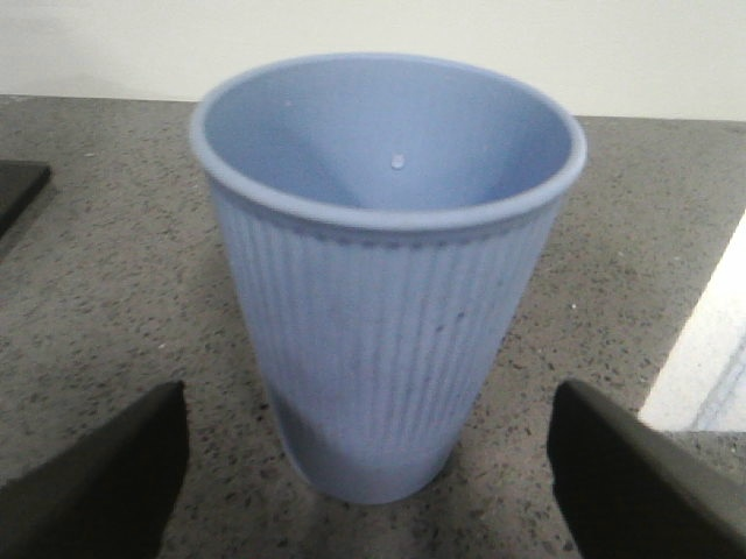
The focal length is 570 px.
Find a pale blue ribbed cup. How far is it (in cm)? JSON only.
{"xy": [389, 186], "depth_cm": 15.8}
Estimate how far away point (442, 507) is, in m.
0.166
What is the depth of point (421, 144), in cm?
15.2
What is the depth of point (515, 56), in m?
0.367
